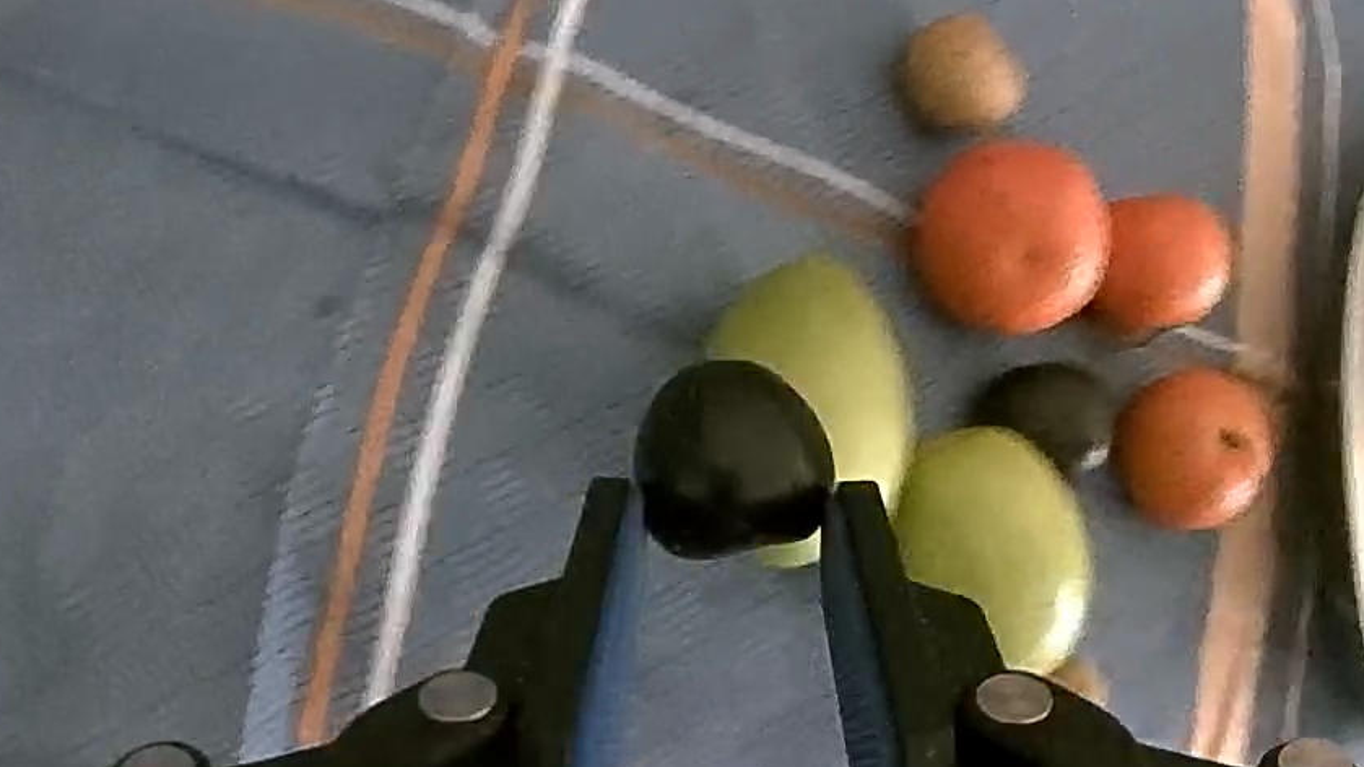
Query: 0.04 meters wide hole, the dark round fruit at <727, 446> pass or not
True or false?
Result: True
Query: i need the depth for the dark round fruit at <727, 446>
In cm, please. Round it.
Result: 12 centimeters
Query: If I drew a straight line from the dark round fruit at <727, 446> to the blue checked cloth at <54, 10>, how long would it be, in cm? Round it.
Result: 15 centimeters
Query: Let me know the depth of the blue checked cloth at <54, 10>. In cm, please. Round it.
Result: 15 centimeters
